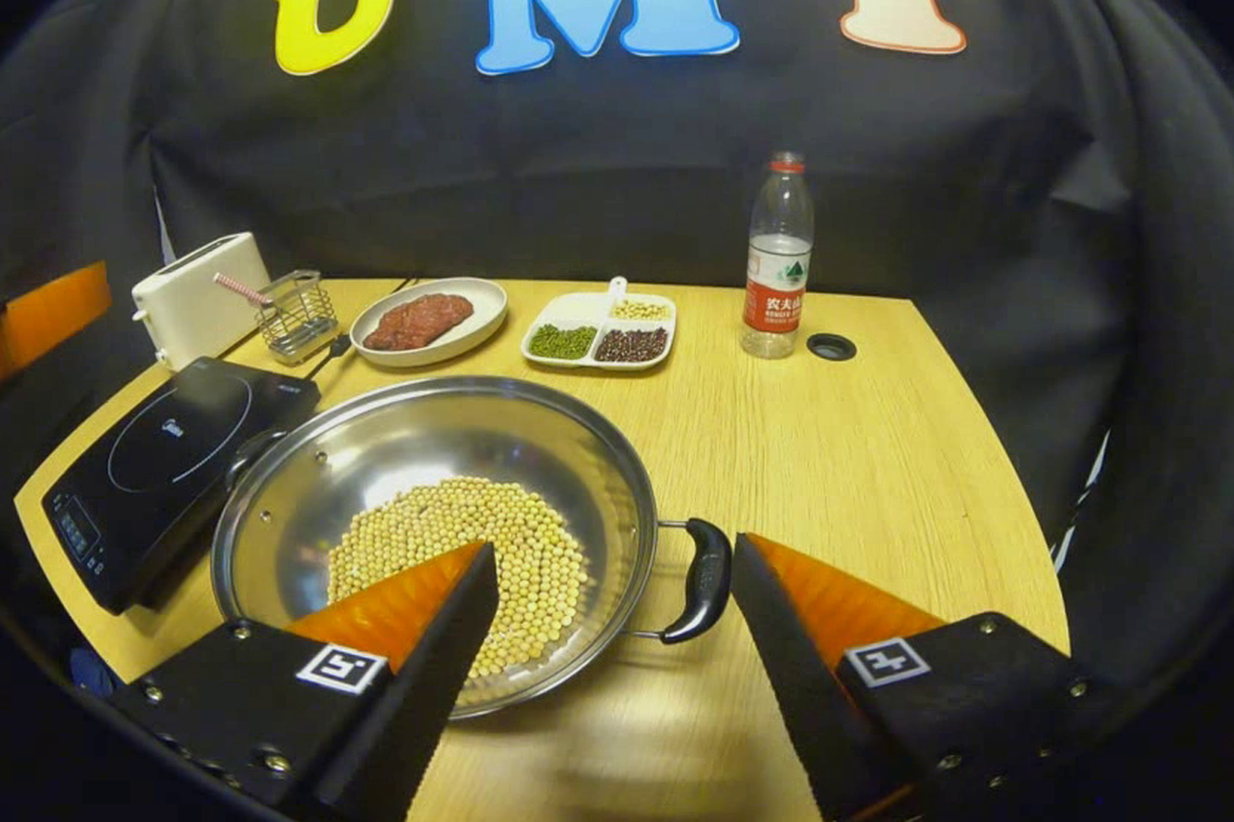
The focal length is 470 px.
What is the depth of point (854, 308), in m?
0.534
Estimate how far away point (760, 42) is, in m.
0.425
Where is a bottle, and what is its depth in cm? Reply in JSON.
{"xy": [785, 211], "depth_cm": 39.0}
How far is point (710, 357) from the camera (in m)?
0.473
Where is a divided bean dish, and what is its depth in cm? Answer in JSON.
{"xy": [600, 329], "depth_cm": 51.5}
